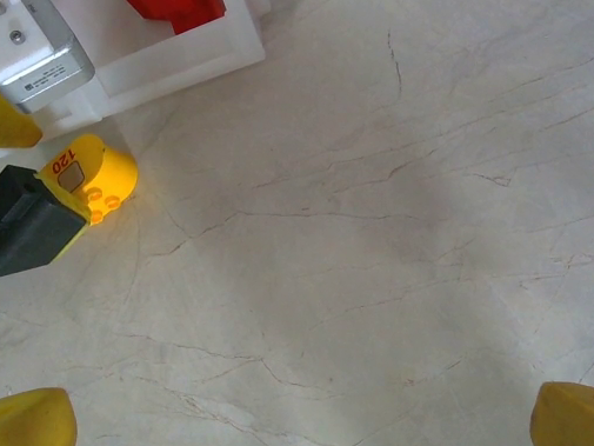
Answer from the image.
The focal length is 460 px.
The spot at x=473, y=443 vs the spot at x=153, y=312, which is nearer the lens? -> spot at x=473, y=443
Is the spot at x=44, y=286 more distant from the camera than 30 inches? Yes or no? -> no
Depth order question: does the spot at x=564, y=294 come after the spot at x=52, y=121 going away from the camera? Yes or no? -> no
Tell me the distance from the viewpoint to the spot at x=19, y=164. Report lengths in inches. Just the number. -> 14.4
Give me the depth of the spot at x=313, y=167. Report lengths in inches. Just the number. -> 10.4
